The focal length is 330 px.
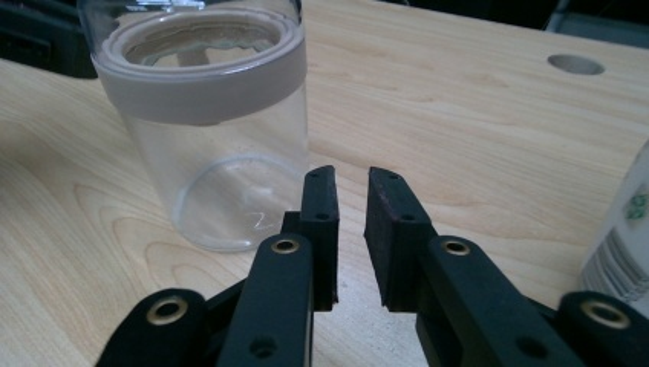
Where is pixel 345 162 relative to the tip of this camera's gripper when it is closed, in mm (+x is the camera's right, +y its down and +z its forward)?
(5, -20, 103)

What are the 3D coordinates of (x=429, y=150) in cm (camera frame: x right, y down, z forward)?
(7.1, -2.2, 22.5)

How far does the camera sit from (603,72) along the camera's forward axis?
312mm

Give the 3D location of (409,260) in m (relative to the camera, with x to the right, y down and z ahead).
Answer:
(0.020, 0.018, 0.076)

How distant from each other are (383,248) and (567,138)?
225mm

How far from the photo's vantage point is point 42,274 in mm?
155

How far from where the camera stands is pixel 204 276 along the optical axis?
155mm

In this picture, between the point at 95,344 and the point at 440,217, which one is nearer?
the point at 95,344

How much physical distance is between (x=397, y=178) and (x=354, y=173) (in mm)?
110

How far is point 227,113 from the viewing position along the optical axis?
11.2cm

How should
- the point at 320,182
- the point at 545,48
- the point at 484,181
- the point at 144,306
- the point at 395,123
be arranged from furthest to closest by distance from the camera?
the point at 545,48 → the point at 395,123 → the point at 484,181 → the point at 320,182 → the point at 144,306

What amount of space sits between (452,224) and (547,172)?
0.084 metres

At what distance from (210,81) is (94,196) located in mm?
140

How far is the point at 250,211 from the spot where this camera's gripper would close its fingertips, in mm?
57

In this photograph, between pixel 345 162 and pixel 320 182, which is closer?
pixel 320 182

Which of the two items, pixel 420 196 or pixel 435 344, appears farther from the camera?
pixel 420 196

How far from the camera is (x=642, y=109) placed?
0.263 metres

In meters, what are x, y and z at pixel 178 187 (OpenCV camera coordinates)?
(-0.060, 0.002, 0.137)

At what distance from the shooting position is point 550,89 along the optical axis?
0.289 m

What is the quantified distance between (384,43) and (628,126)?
0.228m

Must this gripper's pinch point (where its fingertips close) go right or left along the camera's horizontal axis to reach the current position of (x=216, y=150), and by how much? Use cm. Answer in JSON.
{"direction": "left", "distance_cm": 4.8}

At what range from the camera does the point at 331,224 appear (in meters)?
0.074

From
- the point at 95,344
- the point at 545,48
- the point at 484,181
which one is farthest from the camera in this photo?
the point at 545,48

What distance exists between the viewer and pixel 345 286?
0.151 m

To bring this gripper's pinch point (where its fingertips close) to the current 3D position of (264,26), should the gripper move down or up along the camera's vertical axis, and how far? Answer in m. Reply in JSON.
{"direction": "up", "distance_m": 0.076}

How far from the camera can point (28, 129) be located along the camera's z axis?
9.64 inches
